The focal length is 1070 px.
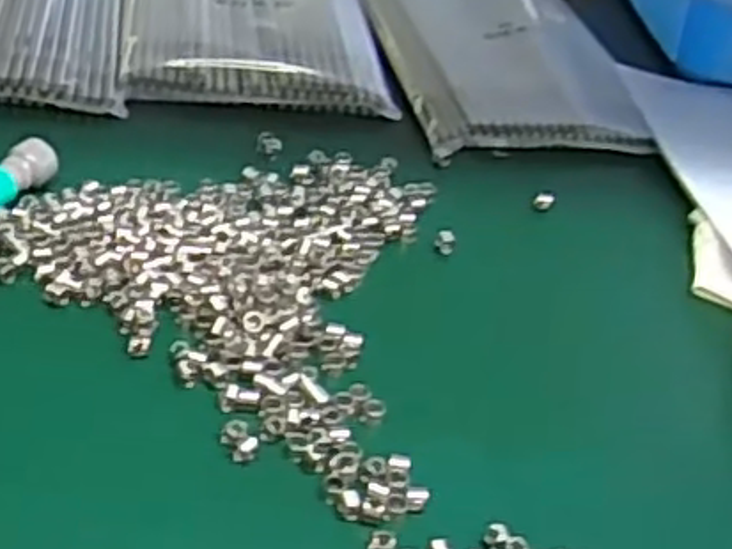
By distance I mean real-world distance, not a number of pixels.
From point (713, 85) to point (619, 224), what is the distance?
267 mm

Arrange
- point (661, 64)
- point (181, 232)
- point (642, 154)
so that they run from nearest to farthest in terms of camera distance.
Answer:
point (181, 232), point (642, 154), point (661, 64)

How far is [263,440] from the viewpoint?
473 mm

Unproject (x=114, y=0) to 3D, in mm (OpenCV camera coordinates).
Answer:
(-185, -200, 783)

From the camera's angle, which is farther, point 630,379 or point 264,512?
point 630,379

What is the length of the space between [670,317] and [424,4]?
36.7cm

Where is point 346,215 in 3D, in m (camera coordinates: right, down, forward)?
(-0.012, -0.034, 0.625)

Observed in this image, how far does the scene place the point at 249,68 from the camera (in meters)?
0.733

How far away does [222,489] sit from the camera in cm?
44.7

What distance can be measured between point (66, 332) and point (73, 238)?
70 mm

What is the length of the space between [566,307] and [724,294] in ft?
0.287

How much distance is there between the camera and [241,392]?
0.488 meters

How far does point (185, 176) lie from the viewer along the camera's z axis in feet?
2.072

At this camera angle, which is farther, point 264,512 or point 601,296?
point 601,296

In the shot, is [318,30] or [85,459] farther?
[318,30]

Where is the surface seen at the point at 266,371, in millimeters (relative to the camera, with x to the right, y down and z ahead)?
(-47, 46, 501)

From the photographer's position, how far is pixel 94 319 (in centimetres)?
52.0

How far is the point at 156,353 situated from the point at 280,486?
0.316 feet

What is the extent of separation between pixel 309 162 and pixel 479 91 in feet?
0.515

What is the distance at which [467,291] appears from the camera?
2.016ft

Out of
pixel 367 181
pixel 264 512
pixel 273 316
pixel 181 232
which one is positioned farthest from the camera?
pixel 367 181

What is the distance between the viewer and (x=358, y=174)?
2.173 feet

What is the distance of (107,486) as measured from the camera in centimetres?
43.4
